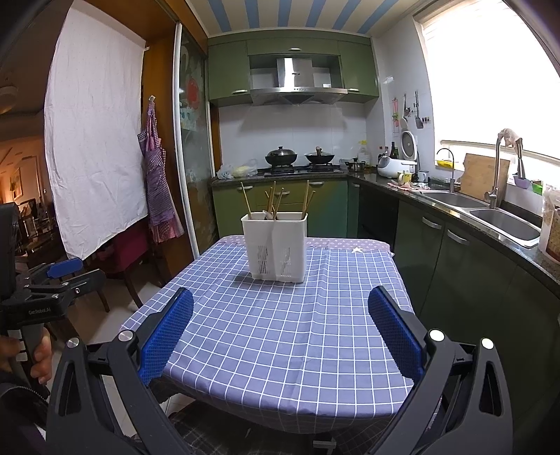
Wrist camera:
[request] In this image, is pixel x=407, y=157 over 3 metres away from the camera?
[reply] Nope.
[request] Camera-to-pixel x=320, y=155 range?
[reply] The depth is 1.94 metres.
[request] From this vantage point, how far off is pixel x=282, y=118?
[reply] Depth: 2.20 metres.
[request] Let me know the depth of pixel x=285, y=401.
[reply] Close to 0.23 metres.
[request] For this image, determine the depth of pixel x=377, y=299.
[reply] I'd estimate 0.10 metres.
[request] Is the gap between the camera and pixel x=215, y=79 smaller than 4 metres?
[reply] Yep.
[request] How far does pixel x=374, y=124 lie from the point of view of this shot?
[reply] That's 2.01 metres.
